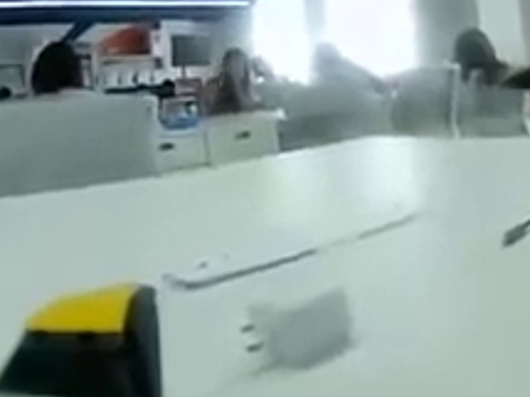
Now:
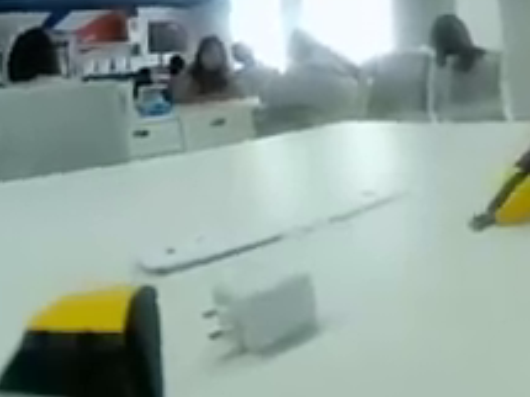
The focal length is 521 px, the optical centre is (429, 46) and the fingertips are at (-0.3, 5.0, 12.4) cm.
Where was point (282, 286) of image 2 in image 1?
[317, 300]
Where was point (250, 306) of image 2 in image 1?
[285, 321]
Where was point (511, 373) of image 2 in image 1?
out of view
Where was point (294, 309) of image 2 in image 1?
[329, 323]
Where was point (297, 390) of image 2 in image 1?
out of view
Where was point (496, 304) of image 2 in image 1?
[524, 318]
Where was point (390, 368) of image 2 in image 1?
[421, 380]
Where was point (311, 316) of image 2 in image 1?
[346, 330]
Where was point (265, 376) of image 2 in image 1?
[299, 387]
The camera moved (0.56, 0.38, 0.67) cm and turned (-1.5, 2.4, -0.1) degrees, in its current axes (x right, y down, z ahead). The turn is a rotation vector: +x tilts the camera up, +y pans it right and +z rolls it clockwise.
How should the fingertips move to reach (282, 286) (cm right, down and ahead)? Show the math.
In image 1: (317, 300)
Lens distortion: too large to triangulate
Depth: about 24.5 cm
Right of the camera: about -7.8 cm
Down from the camera: about 12.6 cm
From the fingertips = (right, down, depth) - fingertips = (-7.8, 12.6, 24.5) - (-0.3, 5.0, 12.4) = (-7.5, 7.6, 12.1) cm
Between the fingers? no
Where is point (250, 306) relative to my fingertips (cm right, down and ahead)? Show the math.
In image 1: (285, 321)
Lens distortion: too large to triangulate
Depth: about 22.9 cm
Right of the camera: about -9.1 cm
Down from the camera: about 13.2 cm
From the fingertips = (right, down, depth) - fingertips = (-9.1, 13.2, 22.9) - (-0.3, 5.0, 12.4) = (-8.8, 8.2, 10.5) cm
Between the fingers? no
